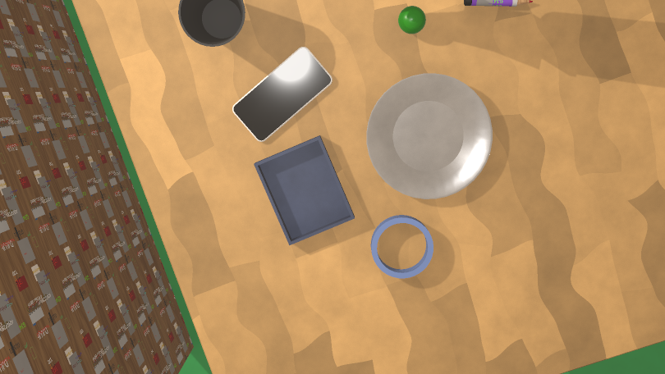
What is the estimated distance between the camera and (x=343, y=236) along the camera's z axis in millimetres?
1176

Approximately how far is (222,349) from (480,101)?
21.51 inches

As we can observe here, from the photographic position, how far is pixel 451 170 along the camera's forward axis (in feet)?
3.783

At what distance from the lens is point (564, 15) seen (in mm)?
1131

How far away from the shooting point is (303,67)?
3.728 ft

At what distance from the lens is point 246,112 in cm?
114.5

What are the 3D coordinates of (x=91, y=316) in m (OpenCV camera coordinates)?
(-0.477, 0.258, 1.530)

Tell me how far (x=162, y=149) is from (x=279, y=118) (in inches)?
7.20

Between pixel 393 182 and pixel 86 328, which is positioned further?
pixel 86 328

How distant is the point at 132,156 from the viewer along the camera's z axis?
3.817ft

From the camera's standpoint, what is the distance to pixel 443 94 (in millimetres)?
1138

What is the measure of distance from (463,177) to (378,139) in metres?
0.138

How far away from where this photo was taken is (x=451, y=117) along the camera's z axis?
3.764 ft

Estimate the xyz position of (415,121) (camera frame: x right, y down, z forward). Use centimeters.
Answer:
(12.3, -9.7, 114.9)

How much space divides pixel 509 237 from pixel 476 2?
1.156 ft

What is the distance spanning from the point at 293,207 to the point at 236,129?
14.6cm

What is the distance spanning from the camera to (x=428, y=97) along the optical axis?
1.142m

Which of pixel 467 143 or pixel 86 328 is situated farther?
pixel 86 328

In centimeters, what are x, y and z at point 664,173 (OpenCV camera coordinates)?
(49.7, -2.0, 115.8)

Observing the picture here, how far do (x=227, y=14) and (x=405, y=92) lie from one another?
0.285 m
